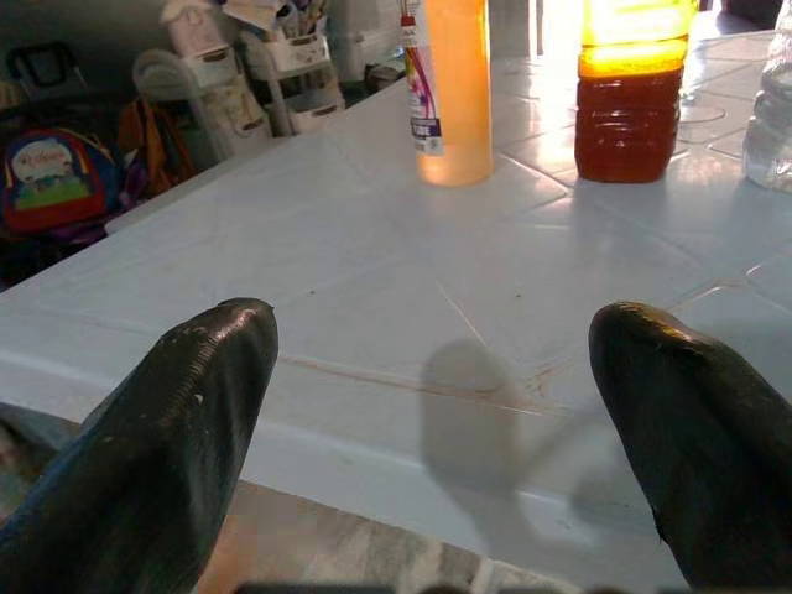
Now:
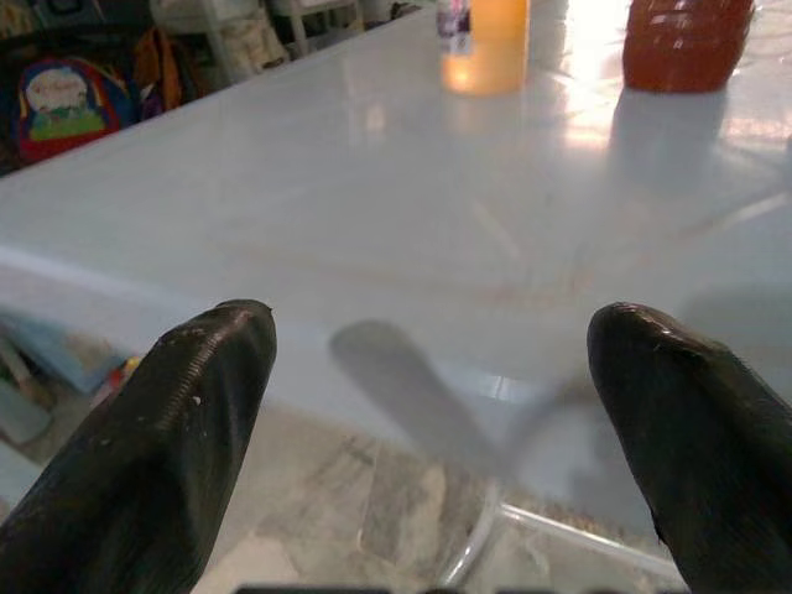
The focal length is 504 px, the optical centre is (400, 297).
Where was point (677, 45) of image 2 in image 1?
[620, 142]
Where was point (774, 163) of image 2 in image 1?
[703, 256]
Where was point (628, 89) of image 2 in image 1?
[581, 179]
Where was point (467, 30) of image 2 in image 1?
[438, 135]
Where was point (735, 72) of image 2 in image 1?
[671, 161]
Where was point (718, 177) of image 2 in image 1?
[658, 271]
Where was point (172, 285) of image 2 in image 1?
hidden
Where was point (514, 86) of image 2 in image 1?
[483, 174]
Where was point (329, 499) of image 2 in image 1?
[327, 556]
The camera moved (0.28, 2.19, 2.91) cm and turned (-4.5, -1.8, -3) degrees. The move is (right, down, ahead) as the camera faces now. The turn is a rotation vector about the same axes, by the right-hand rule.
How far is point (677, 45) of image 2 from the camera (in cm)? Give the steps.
Match in image 1: (620, 142)
Lens distortion: small
With the camera's turn undone = (620, 142) rotated by (4.5, 1.8, 3) degrees = (655, 108)
Shift in y = 108 - 45 = 63 px
Pixels from centre = 108 - 297 = -189 px
Depth = (focal length · move down - pixels from centre · move ahead) / shift = (504 · 2.19 - (-189) · 2.91) / 63 = (1103.76 - (-549.99)) / 63 = 1653.75 / 63 = 26.2 cm
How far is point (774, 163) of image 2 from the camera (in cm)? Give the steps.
Match in image 1: (703, 256)
Lens distortion: small
With the camera's turn undone = (703, 256) rotated by (4.5, 1.8, 3) degrees = (731, 231)
Shift in y = 231 - 163 = 68 px
Pixels from centre = 231 - 297 = -66 px
Depth = (focal length · move down - pixels from centre · move ahead) / shift = (504 · 2.19 - (-66) · 2.91) / 68 = (1103.76 - (-192.06)) / 68 = 1295.82 / 68 = 19.1 cm
